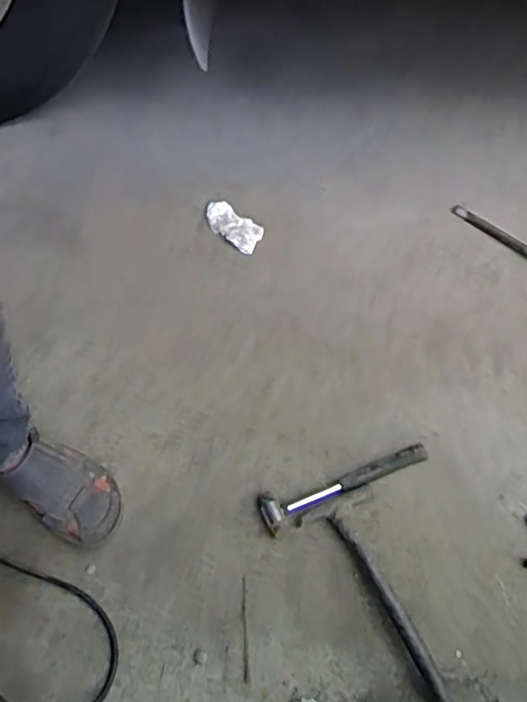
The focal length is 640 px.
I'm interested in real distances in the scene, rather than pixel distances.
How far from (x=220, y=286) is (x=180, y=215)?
16.4 cm

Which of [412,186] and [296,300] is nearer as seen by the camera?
[296,300]

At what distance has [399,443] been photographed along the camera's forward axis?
0.896m

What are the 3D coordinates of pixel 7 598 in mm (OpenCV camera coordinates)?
(-340, 328, 815)

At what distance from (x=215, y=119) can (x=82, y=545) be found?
0.797 m

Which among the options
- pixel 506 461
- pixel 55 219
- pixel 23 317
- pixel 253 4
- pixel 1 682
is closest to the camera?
pixel 1 682

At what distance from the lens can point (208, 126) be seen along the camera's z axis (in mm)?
1191

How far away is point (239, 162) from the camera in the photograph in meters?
1.158

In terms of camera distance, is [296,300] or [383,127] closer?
[296,300]

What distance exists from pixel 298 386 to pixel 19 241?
517mm

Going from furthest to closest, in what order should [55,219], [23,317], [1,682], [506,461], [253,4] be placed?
[253,4] → [55,219] → [23,317] → [506,461] → [1,682]

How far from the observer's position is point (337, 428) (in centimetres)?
90.4

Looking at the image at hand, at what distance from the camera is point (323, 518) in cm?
83.4

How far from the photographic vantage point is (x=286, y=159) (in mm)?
1173

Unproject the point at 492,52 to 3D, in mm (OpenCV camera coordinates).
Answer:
(432, -562, 1297)

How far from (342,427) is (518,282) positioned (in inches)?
15.12

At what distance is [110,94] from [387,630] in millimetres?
1019

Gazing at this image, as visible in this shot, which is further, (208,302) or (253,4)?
(253,4)

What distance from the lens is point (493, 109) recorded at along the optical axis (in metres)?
1.217

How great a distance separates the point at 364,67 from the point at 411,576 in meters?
0.934

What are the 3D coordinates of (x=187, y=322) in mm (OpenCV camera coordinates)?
(-118, -42, 994)

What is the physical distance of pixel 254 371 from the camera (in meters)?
0.953

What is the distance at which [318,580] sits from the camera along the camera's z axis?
31.72 inches
